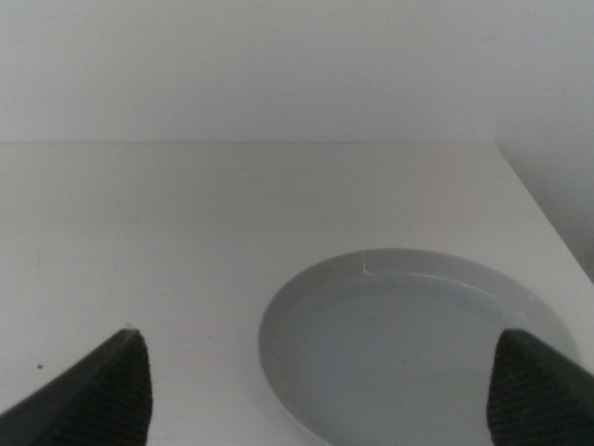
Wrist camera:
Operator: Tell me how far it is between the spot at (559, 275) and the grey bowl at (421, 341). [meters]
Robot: Roughly 0.135 m
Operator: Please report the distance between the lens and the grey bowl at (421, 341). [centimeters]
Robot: Roughly 35.4 cm
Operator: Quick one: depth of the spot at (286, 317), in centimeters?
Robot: Roughly 36.5 cm
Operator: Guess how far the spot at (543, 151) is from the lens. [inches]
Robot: Roughly 25.1 in
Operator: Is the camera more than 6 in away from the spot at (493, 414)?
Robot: No
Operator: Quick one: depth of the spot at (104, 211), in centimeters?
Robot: Roughly 49.7 cm
